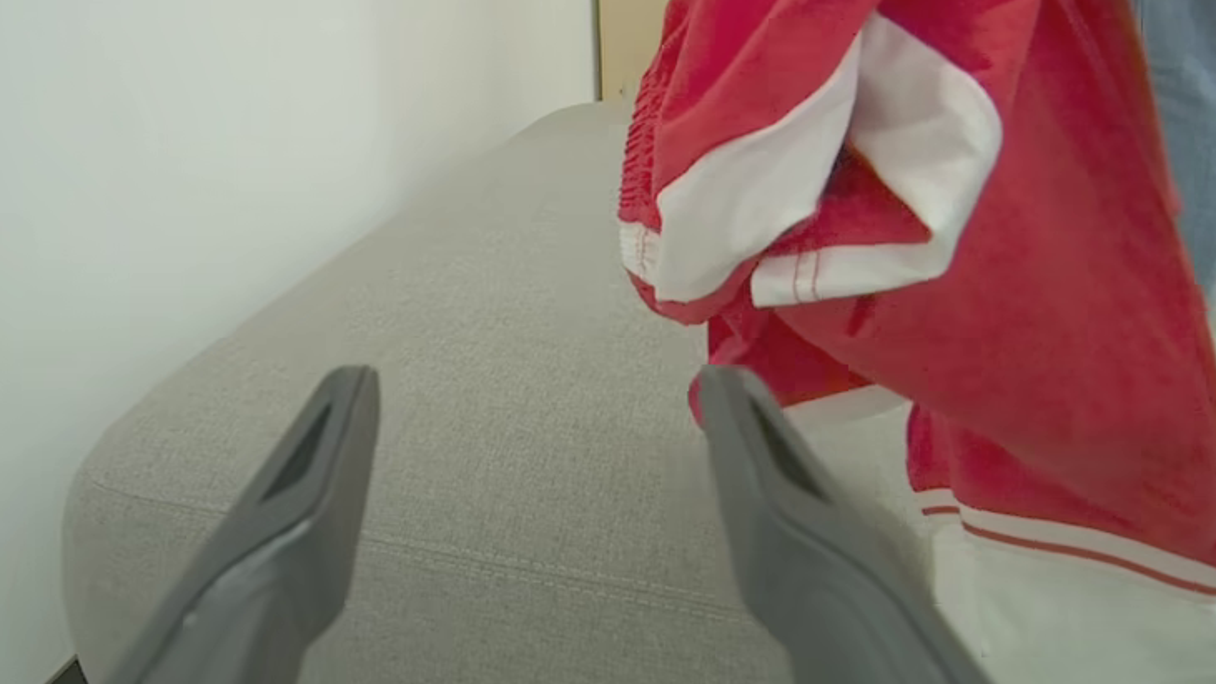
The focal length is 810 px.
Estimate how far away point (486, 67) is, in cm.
142.6
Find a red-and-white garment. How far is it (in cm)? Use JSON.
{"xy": [955, 200], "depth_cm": 21.5}
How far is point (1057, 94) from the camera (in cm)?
25.2
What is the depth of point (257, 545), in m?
0.080
